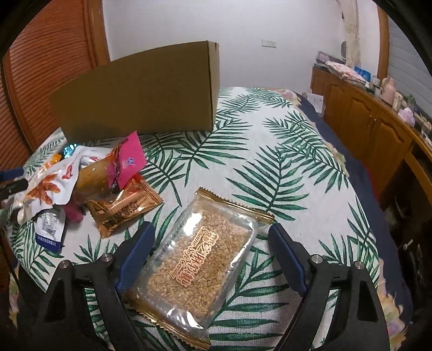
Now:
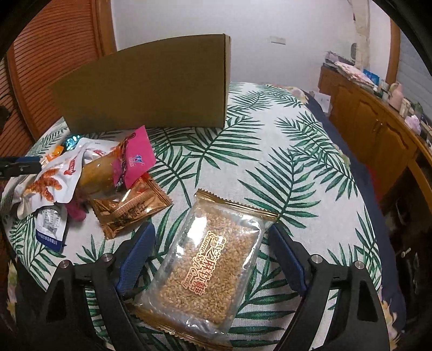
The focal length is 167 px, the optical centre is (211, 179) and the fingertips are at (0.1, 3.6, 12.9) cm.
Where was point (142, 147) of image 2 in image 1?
[134, 151]
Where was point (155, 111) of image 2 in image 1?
[147, 118]
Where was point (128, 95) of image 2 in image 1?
[121, 103]
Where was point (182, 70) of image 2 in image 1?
[171, 78]
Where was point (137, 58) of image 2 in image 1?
[129, 68]
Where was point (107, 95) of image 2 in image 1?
[102, 105]
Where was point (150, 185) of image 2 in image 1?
[142, 185]
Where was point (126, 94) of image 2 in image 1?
[119, 103]
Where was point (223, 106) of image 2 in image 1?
[211, 110]
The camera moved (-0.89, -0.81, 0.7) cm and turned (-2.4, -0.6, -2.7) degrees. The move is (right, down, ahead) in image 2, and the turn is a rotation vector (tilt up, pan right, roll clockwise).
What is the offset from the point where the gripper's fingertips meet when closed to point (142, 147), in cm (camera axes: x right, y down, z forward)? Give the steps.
In image 1: (134, 151)
Lens distortion: small
Without the rotation = (134, 151) rotated by (2.4, 0.6, 2.7) degrees = (137, 140)
Parallax in y = 140 - 147 = -7 px, too small to triangulate
Depth by eye ~ 13.7 cm
Right of the camera ~ -6.1 cm
Down from the camera ~ -2.8 cm
Offset = (right, down, depth) - fingertips = (-6.1, -2.8, 13.7) - (0.1, 3.6, 12.9) = (-6.2, -6.4, 0.8) cm
Between the fingers? no
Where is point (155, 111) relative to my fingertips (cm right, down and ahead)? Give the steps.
In image 1: (147, 118)
Lens distortion: too large to triangulate
Depth by eye ~ 20.1 cm
Right of the camera ~ -7.4 cm
Down from the camera ~ -9.1 cm
Offset = (right, down, depth) - fingertips = (-7.4, -9.1, 20.1) - (0.1, 3.6, 12.9) = (-7.5, -12.7, 7.2) cm
Between the fingers? no
